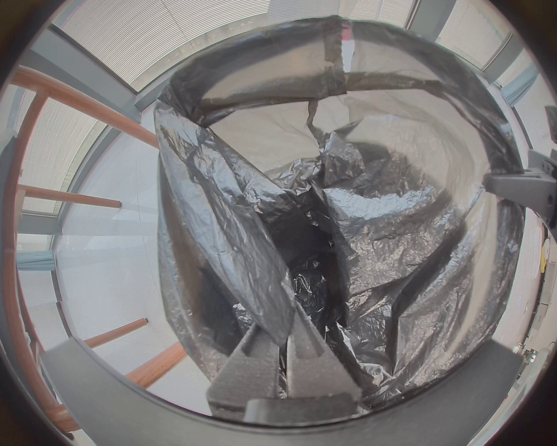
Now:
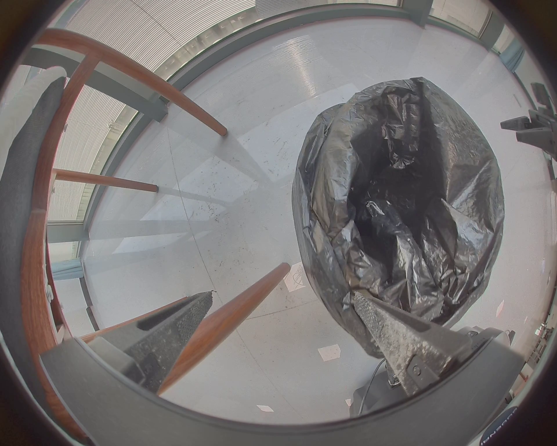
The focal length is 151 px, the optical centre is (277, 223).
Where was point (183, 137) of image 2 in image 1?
[147, 155]
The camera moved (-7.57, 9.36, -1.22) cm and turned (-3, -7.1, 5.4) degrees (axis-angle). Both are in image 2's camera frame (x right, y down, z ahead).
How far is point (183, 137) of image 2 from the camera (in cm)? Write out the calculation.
Same point in image 1: (147, 155)
Lens distortion: too large to triangulate
Depth ≈ 44.4 cm
